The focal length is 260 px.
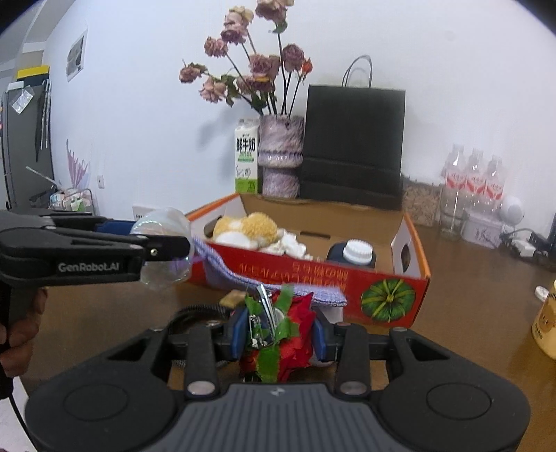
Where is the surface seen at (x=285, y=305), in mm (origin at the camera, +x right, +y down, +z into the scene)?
(4, 29, 135)

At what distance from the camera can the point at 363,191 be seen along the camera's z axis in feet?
1.984

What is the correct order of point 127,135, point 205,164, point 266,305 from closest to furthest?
1. point 266,305
2. point 205,164
3. point 127,135

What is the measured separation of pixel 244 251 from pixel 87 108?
5.739 ft

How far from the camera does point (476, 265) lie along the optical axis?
39.9 cm

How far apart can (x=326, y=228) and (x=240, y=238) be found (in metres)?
0.187

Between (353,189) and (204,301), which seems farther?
(353,189)

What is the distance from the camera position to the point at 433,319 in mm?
276

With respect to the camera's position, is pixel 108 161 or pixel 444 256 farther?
pixel 108 161

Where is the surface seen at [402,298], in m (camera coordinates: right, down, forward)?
(0.130, 0.050, 0.247)

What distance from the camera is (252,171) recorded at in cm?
74.7

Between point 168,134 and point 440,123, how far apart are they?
1.011 m

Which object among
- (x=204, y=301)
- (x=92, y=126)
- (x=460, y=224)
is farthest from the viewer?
(x=92, y=126)

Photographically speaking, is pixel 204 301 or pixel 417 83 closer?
pixel 204 301

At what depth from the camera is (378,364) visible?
20.9 centimetres

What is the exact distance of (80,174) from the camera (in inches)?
56.06

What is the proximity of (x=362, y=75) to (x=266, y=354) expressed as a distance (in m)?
0.744

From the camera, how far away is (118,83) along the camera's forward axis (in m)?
0.951

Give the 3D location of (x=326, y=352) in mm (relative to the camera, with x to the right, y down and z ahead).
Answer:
(18, 39, 93)

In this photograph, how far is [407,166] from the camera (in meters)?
0.626

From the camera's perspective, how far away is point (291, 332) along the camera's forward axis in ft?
0.392

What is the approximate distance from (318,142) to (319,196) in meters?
0.143

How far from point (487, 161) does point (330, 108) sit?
452 millimetres
